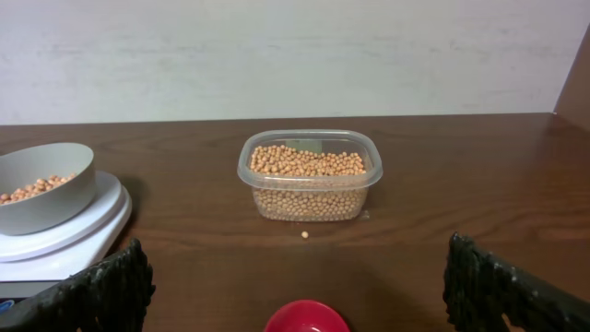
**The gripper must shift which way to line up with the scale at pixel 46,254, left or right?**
left

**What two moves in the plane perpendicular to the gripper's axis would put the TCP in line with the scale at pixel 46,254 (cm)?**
left 24 centimeters, down 13 centimeters

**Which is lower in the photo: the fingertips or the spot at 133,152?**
the fingertips

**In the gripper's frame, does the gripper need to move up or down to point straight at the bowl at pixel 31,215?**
down

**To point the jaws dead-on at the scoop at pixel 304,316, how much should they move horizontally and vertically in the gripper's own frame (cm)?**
right 1 centimeter, down 13 centimeters

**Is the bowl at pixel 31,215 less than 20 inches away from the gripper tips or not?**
yes

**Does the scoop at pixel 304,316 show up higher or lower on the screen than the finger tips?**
lower

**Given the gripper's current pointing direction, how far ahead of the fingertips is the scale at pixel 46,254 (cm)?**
roughly 15 centimeters

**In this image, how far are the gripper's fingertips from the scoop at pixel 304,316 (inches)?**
roughly 6 inches

